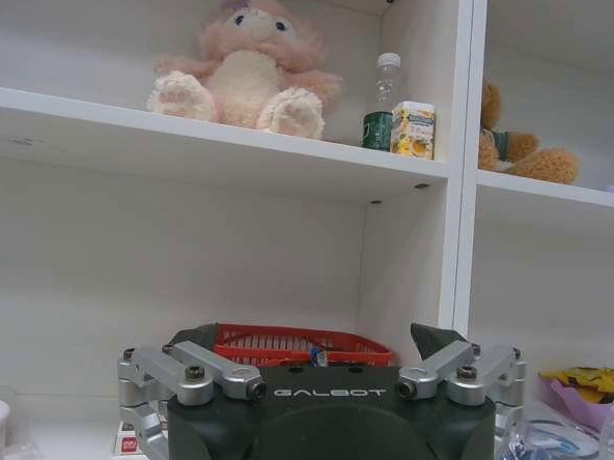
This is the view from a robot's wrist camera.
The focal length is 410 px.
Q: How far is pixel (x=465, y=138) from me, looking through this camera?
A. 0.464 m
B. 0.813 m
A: A
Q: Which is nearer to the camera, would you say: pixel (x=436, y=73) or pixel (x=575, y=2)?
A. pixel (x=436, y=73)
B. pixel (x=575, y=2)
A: A
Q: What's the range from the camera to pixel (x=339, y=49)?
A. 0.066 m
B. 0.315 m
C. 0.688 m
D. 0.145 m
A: C
